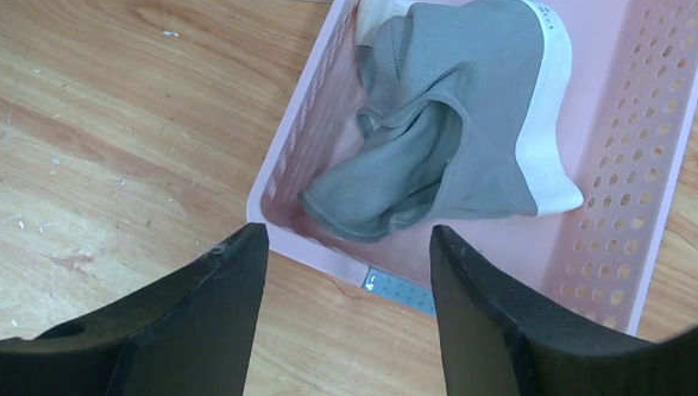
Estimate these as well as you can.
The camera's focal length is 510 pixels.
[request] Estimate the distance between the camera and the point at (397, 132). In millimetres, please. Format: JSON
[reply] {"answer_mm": 286}
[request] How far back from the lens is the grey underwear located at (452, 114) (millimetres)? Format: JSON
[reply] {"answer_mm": 279}
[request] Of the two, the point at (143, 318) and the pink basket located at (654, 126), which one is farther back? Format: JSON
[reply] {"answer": "pink basket located at (654, 126)"}
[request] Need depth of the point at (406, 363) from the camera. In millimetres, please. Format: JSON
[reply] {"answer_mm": 326}
